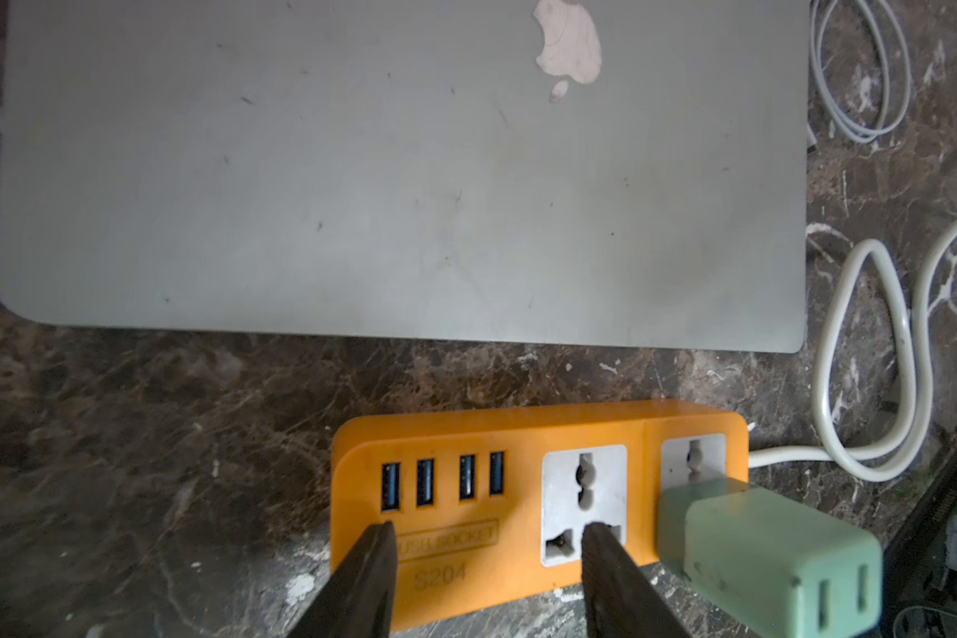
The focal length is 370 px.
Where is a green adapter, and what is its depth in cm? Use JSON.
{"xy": [768, 556], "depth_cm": 9.9}
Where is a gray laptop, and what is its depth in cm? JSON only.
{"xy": [328, 167], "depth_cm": 11.0}
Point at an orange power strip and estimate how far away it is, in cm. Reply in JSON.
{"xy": [461, 505], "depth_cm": 10.7}
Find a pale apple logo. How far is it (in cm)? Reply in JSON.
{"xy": [572, 56], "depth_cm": 14.2}
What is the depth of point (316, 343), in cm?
12.1
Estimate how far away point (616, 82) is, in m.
0.149
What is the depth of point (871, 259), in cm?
24.4
